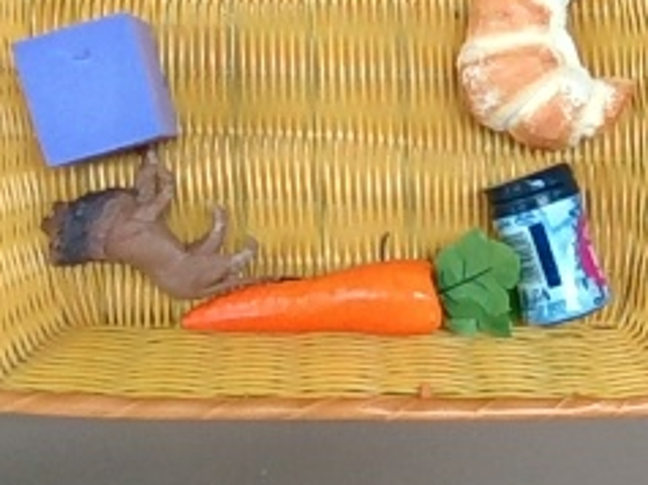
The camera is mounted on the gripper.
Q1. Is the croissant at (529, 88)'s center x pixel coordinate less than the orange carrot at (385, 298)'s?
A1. no

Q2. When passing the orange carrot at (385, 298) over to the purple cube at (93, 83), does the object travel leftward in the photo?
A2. yes

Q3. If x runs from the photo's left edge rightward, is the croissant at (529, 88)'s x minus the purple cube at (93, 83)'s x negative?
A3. no

